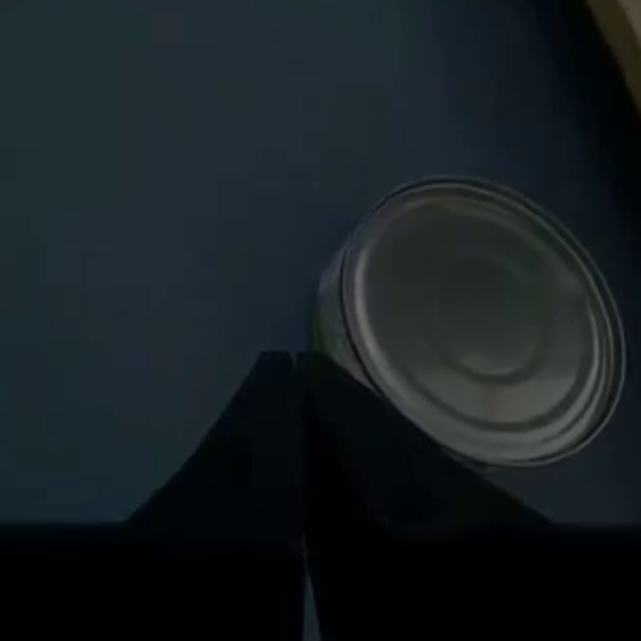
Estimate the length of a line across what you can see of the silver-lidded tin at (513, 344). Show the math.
Physical span ≈ 8.3 cm
Opposite edges: (360, 225), (607, 417)
Span in the image = √((607 - 360)² + (417 - 225)²) = 313 px
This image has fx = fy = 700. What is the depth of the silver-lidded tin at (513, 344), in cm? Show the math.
Distance from the camera = focal length · physical span / span in the image = 700 · 8.3 / 313 = 18.6 cm
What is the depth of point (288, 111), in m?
0.250
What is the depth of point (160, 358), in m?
0.200
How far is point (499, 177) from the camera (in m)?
0.258
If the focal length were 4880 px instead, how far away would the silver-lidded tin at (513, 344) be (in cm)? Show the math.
Distance from the camera = focal length · physical span / span in the image = 4880 · 8.3 / 313 = 129.4 cm
